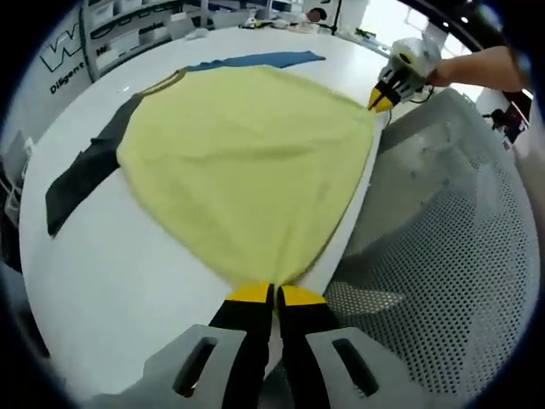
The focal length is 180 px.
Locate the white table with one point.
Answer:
[111, 273]

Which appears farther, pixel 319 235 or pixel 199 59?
pixel 199 59

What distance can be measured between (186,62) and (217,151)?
0.418 metres

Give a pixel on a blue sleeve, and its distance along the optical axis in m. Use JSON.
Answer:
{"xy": [255, 60], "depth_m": 0.350}

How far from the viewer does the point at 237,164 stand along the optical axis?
17.9cm

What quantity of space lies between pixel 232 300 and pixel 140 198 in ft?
0.464

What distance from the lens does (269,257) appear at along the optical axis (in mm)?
138

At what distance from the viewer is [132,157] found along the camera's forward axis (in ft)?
0.554

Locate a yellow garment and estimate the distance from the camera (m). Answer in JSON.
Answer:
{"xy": [247, 162], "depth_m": 0.181}

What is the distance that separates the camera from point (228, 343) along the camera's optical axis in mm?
51

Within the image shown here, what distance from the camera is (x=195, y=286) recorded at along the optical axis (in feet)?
0.394

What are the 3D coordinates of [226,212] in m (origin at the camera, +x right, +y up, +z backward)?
(-0.042, -0.007, -0.151)

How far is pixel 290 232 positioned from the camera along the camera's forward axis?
0.494 ft

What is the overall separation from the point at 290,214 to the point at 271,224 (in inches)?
0.79

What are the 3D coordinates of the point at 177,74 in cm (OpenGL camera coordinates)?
(-22.4, 29.4, -28.7)

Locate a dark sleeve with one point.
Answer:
(81, 175)

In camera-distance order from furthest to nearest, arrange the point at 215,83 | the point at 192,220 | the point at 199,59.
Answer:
the point at 199,59
the point at 215,83
the point at 192,220

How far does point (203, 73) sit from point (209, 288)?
390mm

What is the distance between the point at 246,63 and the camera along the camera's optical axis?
328 millimetres

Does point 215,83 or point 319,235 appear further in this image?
point 215,83

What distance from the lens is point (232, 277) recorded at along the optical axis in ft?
0.420
